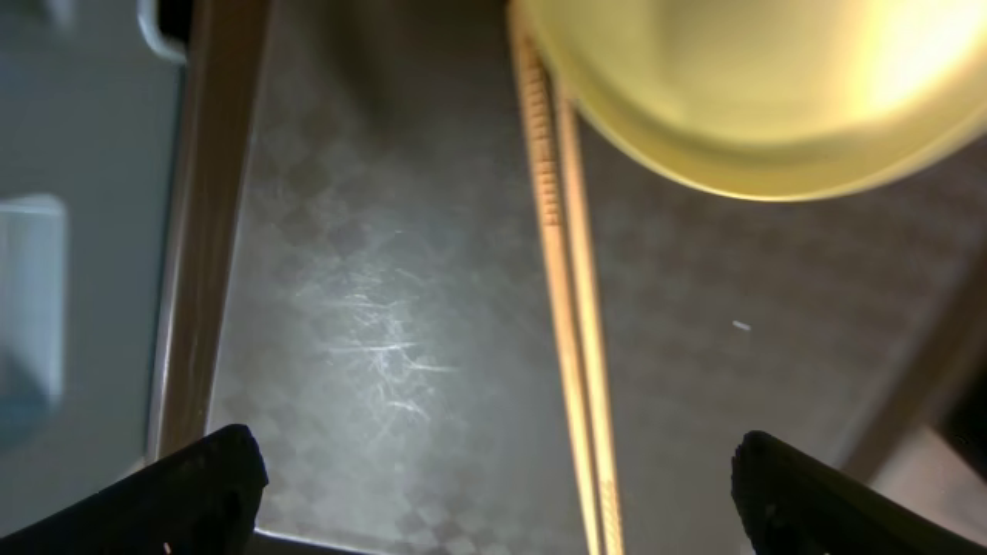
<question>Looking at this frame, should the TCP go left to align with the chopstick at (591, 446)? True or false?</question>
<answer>False.</answer>
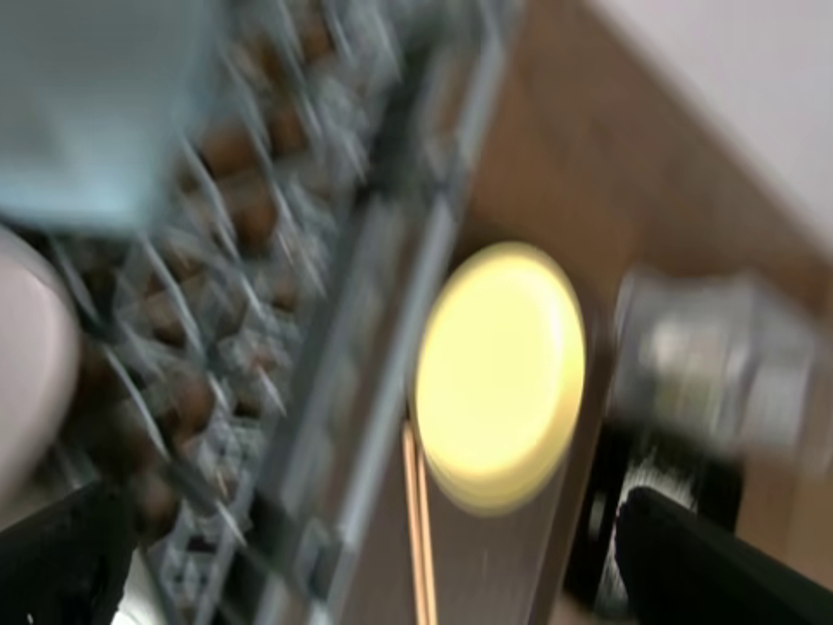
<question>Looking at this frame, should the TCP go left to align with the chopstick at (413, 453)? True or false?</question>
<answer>False.</answer>
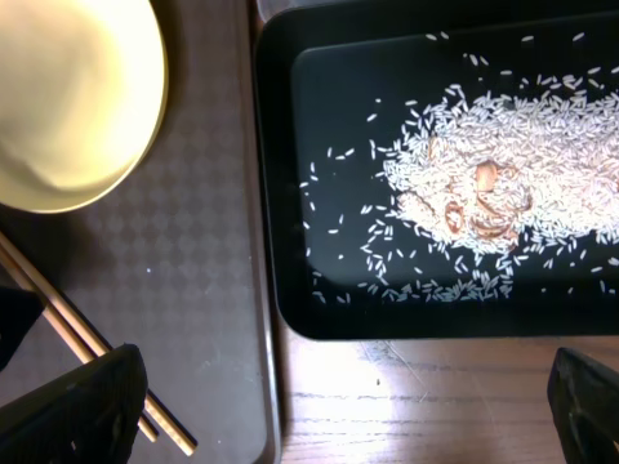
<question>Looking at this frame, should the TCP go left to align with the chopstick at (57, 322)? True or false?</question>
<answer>True.</answer>
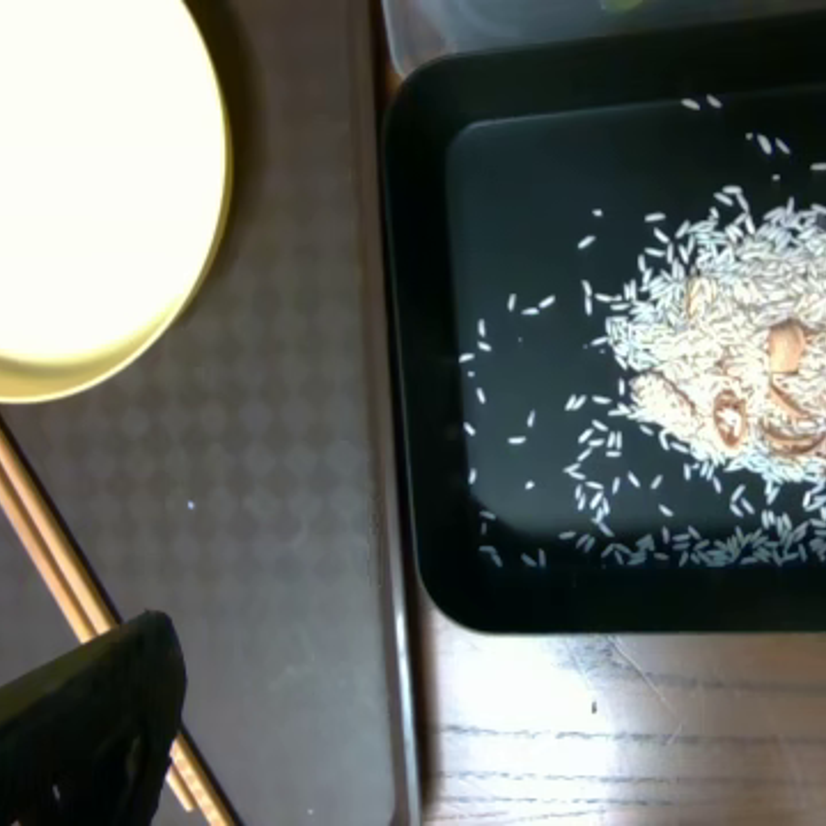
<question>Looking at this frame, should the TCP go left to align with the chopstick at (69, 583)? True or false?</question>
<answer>True.</answer>
